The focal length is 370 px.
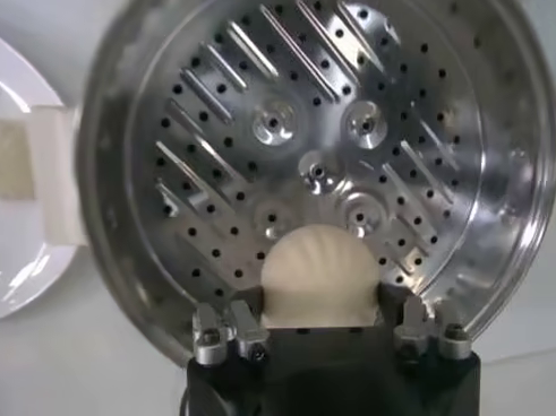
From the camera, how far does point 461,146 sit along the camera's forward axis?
0.962 feet

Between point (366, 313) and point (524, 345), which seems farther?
point (524, 345)

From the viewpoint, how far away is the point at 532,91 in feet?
0.738

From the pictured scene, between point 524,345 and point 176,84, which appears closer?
point 176,84

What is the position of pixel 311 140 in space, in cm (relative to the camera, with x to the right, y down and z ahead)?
(2.7, -5.1, 28.5)

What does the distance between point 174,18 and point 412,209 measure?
0.222m

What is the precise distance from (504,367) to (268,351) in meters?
0.538

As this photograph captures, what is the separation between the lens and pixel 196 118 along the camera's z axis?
0.275 meters

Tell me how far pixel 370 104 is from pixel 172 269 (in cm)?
19.7

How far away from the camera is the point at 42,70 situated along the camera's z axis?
39.5 centimetres

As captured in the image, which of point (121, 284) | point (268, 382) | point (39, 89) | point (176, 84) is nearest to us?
point (268, 382)

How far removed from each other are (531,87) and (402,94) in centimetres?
8.9

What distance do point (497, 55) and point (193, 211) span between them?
0.243m

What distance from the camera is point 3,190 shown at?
0.409m

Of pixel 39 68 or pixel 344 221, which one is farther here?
pixel 39 68

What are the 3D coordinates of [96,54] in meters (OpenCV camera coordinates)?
(-0.091, -0.077, 0.198)

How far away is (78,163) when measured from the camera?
0.202m

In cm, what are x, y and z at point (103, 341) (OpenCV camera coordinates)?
(-20.7, 16.1, 46.2)

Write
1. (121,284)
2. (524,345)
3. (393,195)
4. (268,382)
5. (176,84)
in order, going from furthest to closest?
1. (524,345)
2. (393,195)
3. (176,84)
4. (121,284)
5. (268,382)

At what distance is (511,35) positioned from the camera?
216mm

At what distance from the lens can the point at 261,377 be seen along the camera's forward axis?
139 millimetres

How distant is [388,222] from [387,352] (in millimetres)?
172

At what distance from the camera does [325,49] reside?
0.893 ft
